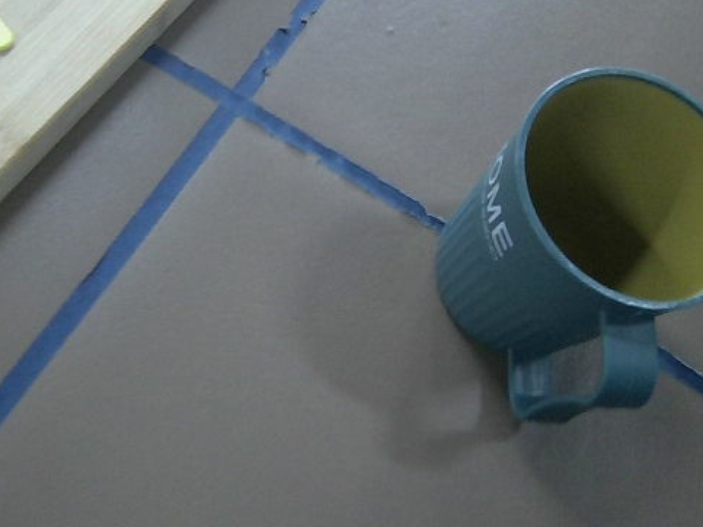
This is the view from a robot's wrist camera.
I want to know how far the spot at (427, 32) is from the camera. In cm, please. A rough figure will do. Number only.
34
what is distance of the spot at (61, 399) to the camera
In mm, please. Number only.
251
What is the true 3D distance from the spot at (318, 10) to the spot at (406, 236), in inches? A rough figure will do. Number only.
5
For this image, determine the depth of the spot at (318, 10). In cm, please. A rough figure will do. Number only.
33
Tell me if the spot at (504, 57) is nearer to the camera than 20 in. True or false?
true
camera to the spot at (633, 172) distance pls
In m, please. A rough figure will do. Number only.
0.26
